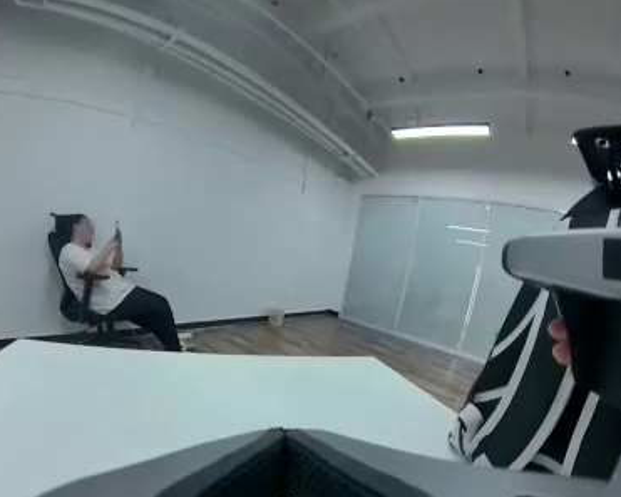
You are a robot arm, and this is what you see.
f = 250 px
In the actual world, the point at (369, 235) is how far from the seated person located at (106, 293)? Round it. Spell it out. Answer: Three hundred ninety-seven centimetres
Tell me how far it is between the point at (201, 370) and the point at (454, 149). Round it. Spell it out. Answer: Four hundred sixty-one centimetres
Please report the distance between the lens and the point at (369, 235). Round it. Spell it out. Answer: Four hundred fifty centimetres
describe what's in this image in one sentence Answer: A wide-angle view over a white tabletop in a mostly bare white room, with someone sitting in an office chair by the left wall holding up a phone, frosted glass panels at the back, and someone in black-and-white striped clothing close by on the right.
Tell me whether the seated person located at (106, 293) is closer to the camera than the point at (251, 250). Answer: Yes
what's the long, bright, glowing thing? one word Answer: Light
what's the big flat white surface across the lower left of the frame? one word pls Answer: Table
